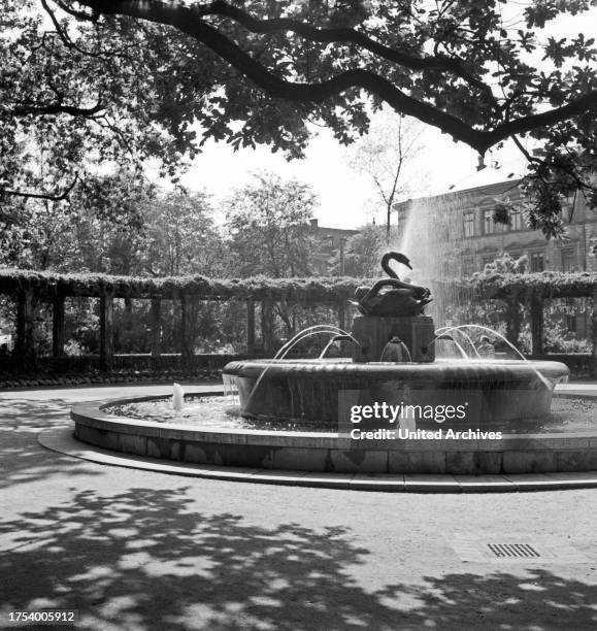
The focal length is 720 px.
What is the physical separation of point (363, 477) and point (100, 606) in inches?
167

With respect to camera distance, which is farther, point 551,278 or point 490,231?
point 490,231

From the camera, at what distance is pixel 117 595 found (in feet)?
14.4

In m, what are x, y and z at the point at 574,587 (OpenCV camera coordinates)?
(1.77, 1.74, 4.62)

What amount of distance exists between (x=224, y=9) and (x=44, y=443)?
7311 mm

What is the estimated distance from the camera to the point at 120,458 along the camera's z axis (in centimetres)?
961

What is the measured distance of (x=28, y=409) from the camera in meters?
17.0

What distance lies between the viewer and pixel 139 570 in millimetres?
4863

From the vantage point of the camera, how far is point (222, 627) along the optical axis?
393 centimetres

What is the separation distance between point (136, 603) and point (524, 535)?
326 centimetres

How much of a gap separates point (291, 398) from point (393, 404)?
181 centimetres

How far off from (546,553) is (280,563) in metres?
2.01

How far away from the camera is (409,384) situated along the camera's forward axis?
10086 millimetres

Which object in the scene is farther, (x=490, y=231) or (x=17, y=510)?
(x=490, y=231)

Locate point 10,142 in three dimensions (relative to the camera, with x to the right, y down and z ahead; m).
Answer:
(-8.51, -5.11, 21.38)

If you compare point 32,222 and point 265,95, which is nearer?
point 265,95

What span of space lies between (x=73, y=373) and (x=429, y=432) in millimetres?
21924

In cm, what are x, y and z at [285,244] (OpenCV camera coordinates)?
(-87, -458, 4688)

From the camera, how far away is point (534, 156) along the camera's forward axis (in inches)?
322

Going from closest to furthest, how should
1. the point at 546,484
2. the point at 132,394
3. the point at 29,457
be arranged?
the point at 546,484 < the point at 29,457 < the point at 132,394

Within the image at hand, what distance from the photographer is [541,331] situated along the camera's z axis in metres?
32.9

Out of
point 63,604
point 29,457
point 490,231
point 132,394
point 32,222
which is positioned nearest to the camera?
point 63,604

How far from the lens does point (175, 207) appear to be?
48656 mm
